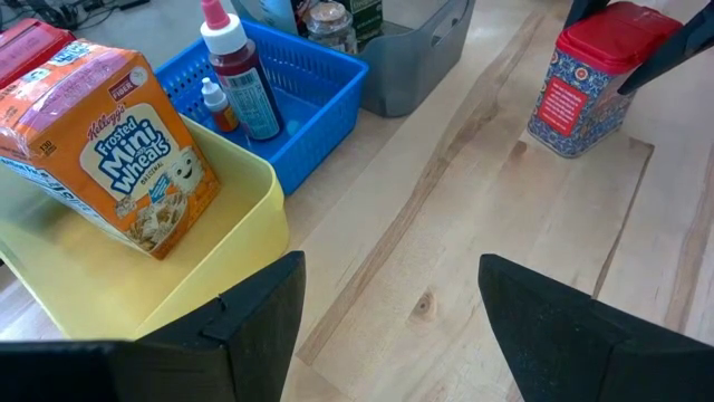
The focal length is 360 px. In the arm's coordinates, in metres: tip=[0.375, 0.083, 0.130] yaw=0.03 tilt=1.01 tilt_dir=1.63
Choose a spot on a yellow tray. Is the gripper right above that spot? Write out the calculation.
Yellow tray: pixel (167, 262)
Spot straight below the gripper: (389, 367)
Gap right in the picture ≈ -0.153 m
Gap up in the picture ≈ 0.071 m
Picture right, in the arm's axes = (cos(yaw), sin(yaw)) = (cos(0.03), sin(0.03)) = (1.000, 0.030)
Picture up, in the arm's axes = (-sin(yaw), cos(yaw)) = (-0.030, 1.000)
Move = gap right * picture right + gap up * picture up = -0.153 * (1.000, 0.030) + 0.071 * (-0.030, 1.000) = (-0.155, 0.066) m
New position = tip + move = (0.375, 0.083) + (-0.155, 0.066) = (0.220, 0.149) m
Distance to move = sqrt((-0.155)^2 + 0.066^2) = 0.168 m
Lined up (within 0.02 m)? 0.168 >= 0.02, so no
